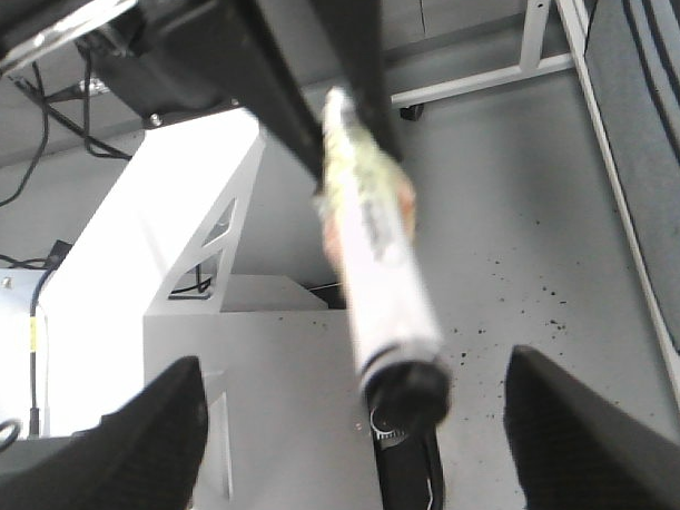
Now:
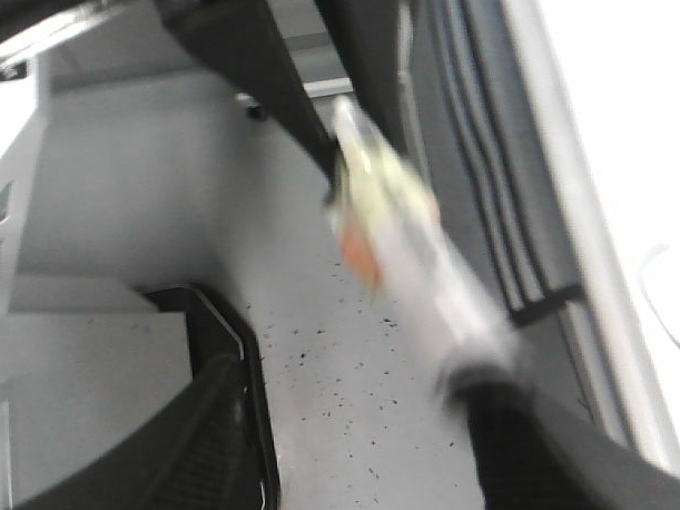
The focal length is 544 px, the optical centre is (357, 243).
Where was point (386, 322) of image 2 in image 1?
[553, 324]
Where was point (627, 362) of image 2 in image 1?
out of view
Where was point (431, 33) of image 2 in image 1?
[628, 20]
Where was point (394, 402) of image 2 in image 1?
hidden
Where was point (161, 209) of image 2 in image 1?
hidden
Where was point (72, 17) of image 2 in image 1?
moved
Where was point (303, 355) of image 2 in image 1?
[464, 355]
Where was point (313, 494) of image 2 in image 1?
[478, 496]
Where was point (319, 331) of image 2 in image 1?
[480, 331]
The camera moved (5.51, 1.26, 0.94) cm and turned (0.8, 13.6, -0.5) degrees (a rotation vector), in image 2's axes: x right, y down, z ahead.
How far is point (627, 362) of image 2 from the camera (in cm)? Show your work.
Same point in image 1: out of view, so can't triangulate
Depth by eye ≈ 26.7 cm
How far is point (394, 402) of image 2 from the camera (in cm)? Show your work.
Same point in image 1: hidden, so can't triangulate
Depth by eye ≈ 103.4 cm
